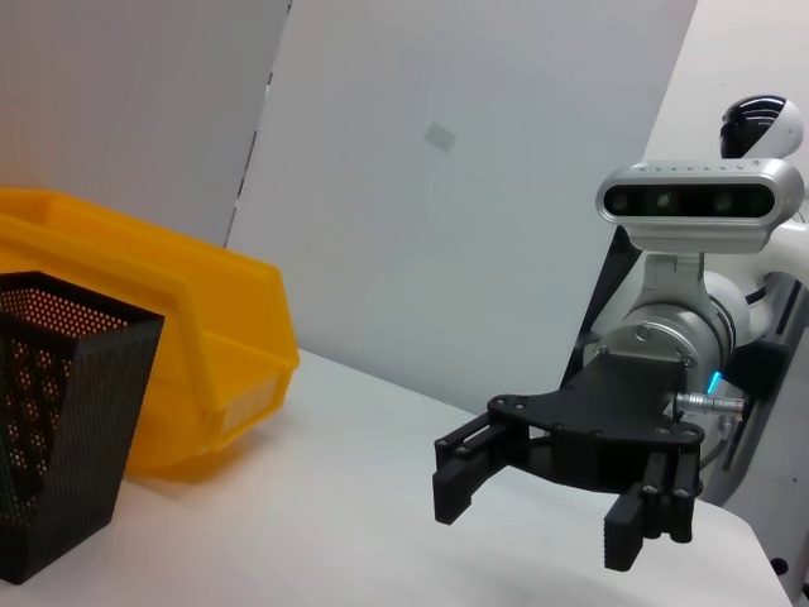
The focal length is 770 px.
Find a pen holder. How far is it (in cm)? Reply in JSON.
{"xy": [57, 443], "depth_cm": 31.0}
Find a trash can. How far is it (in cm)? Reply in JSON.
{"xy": [97, 411], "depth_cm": 33.3}
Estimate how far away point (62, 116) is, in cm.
55.9
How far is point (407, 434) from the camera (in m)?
0.661
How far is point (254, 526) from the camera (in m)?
0.427
